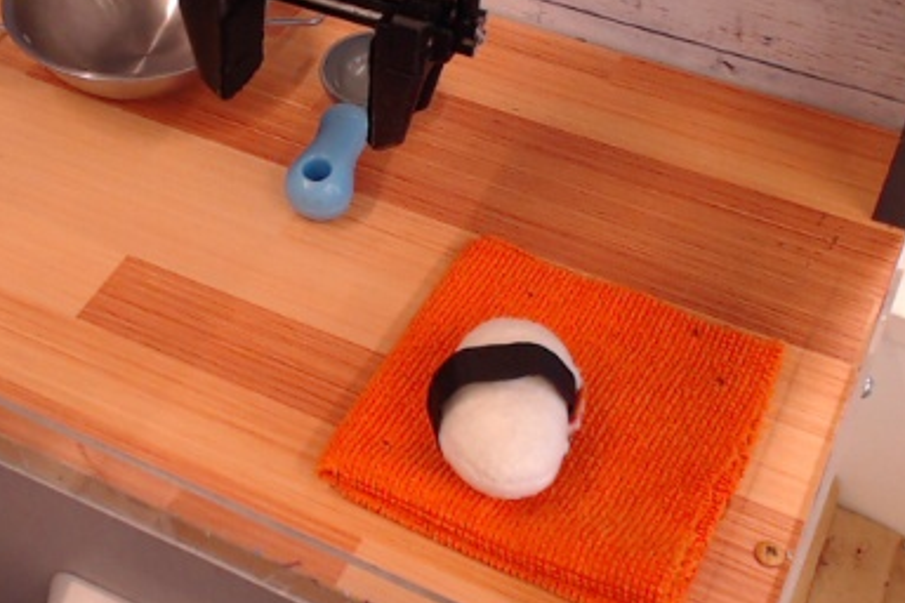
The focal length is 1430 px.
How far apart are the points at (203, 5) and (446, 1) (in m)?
0.073
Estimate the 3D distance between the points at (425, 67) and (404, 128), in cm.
2.5
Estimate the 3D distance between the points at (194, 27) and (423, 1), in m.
0.073
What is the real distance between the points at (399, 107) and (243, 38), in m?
0.061
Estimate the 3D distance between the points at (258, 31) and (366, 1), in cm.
5.8
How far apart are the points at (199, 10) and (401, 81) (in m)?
0.065
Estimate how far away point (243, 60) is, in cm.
44.9
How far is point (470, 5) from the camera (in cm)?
39.3
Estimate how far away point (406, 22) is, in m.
0.391
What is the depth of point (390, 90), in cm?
40.9
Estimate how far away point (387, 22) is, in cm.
39.5
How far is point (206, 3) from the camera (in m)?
0.418
